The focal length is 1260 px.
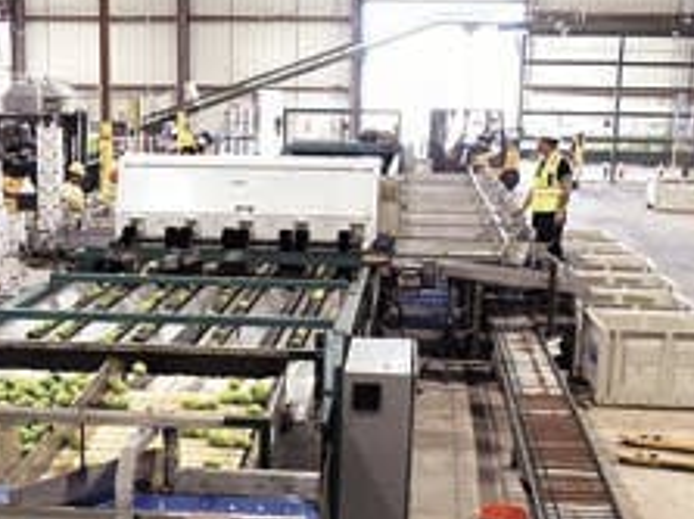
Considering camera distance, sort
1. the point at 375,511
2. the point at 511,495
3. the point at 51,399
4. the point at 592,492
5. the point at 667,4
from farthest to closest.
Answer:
1. the point at 667,4
2. the point at 511,495
3. the point at 592,492
4. the point at 51,399
5. the point at 375,511

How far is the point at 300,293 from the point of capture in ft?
32.3

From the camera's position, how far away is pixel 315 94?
34.2 m

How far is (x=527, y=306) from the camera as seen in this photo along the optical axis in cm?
1394

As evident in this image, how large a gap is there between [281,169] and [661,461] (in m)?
4.18

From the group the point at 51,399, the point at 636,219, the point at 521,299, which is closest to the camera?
the point at 51,399

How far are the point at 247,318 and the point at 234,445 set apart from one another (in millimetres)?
2564

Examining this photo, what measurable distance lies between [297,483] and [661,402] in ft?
27.5

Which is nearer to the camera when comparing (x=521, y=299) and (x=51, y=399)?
(x=51, y=399)

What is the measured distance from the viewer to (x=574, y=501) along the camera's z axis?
24.7 ft

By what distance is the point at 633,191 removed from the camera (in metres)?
32.9

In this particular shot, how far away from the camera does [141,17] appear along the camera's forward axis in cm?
3395

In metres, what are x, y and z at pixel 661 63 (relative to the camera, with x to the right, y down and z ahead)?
(7.95, -4.91, 33.92)

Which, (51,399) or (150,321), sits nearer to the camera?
(51,399)

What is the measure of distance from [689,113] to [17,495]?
1245 inches

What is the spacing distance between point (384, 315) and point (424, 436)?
2237 mm

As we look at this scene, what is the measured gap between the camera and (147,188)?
11.6 metres

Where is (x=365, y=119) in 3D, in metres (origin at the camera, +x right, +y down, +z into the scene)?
(0.44, -3.61, 33.96)

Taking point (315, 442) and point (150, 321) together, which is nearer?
point (315, 442)

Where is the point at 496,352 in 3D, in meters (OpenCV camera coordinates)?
(1.37, 0.88, 11.81)

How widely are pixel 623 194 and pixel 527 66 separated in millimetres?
4468

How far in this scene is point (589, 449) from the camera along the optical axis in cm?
857

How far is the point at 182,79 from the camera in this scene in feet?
106
